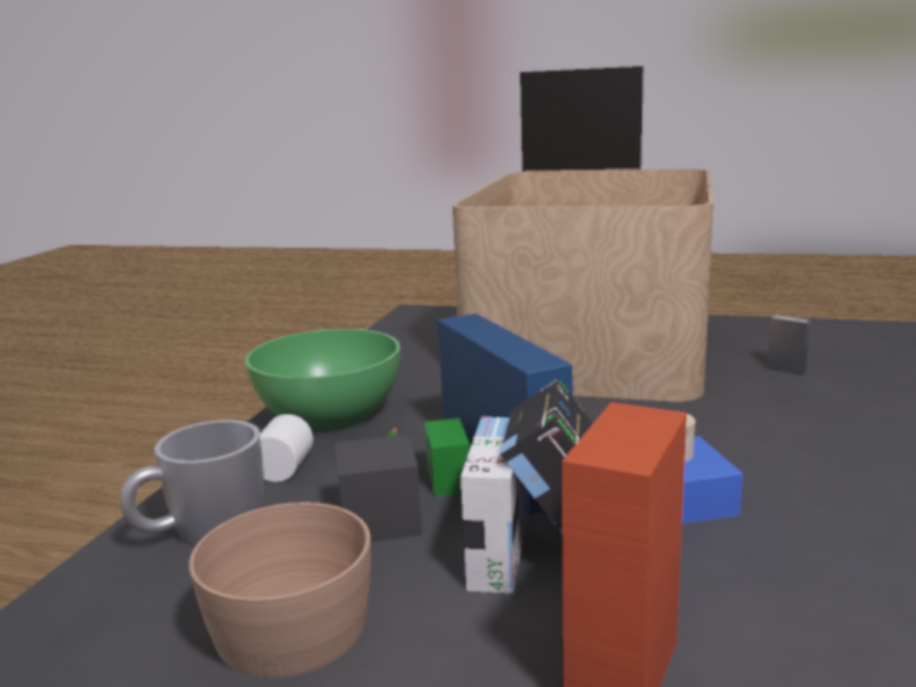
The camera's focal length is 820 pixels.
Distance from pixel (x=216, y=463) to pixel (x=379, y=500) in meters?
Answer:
0.116
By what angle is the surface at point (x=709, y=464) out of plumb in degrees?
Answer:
90
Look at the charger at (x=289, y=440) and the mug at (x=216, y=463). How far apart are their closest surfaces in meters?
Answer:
0.035
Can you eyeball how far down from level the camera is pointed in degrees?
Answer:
18
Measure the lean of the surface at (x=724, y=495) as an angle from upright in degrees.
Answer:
0
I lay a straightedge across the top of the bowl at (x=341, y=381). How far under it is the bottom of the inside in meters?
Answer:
0.062
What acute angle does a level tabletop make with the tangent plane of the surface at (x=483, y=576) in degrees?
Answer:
90
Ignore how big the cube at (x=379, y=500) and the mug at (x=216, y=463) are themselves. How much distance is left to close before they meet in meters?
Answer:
0.054
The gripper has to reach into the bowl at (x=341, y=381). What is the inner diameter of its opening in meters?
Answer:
0.143
